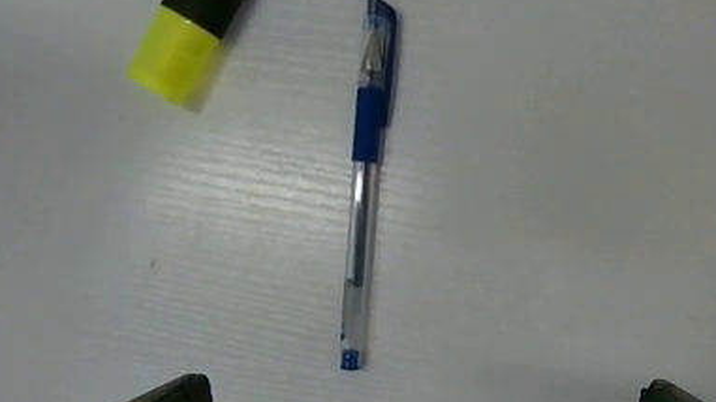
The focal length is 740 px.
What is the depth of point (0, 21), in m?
0.31
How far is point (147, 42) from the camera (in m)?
0.29
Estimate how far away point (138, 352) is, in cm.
31.3
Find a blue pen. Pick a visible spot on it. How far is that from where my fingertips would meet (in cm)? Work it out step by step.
Where the fingertips would meet: pixel (421, 394), depth: about 14.9 cm
Blue pen: pixel (378, 68), depth: about 28.9 cm
Ahead = object depth - fingertip depth = 28.9 - 14.9 = 14.0 cm
Right of the fingertips: about -2.2 cm
Down from the fingertips: about -10.9 cm
Distance = sqrt(ahead^2 + right^2 + down^2) = sqrt(14.0^2 + (-2.2)^2 + (-10.9)^2) = 17.9 cm
